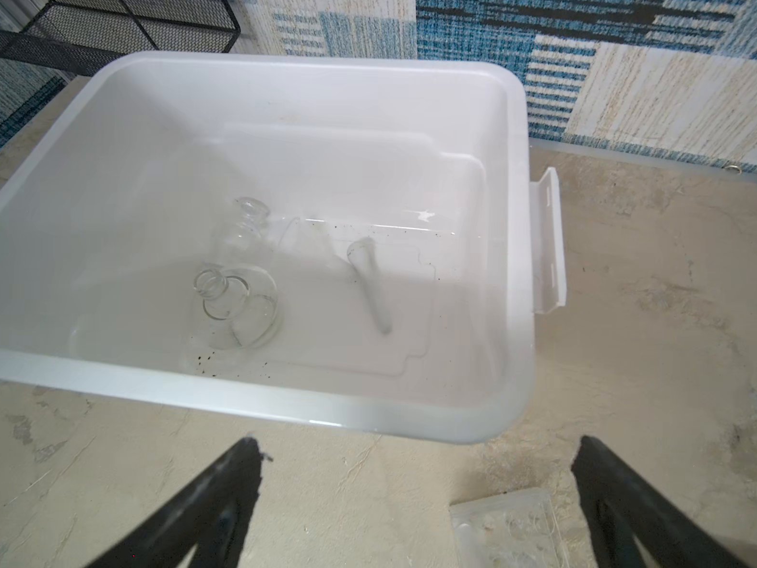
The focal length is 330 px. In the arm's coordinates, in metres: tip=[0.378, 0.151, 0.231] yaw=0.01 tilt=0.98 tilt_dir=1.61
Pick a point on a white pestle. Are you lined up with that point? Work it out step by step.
White pestle: at (369, 281)
Going straight down, the gripper lands at: (427, 467)
Offset right in the picture ≈ -0.060 m
Offset up in the picture ≈ 0.168 m
Picture right, in the arm's axes = (cos(yaw), sin(yaw)) = (cos(0.01), sin(0.01)) = (1.000, 0.010)
Picture up, in the arm's axes = (-sin(yaw), cos(yaw)) = (-0.010, 1.000)
Move = offset right · picture right + offset up · picture up = -0.060 · (1.000, 0.010) + 0.168 · (-0.010, 1.000) = (-0.062, 0.167) m
Goal = tip + move = (0.378, 0.151) + (-0.062, 0.167) = (0.316, 0.318) m
Length of the move = √((-0.062)² + 0.167²) = 0.178 m
Lined up (within 0.02 m)? 0.178 ≥ 0.02, so no
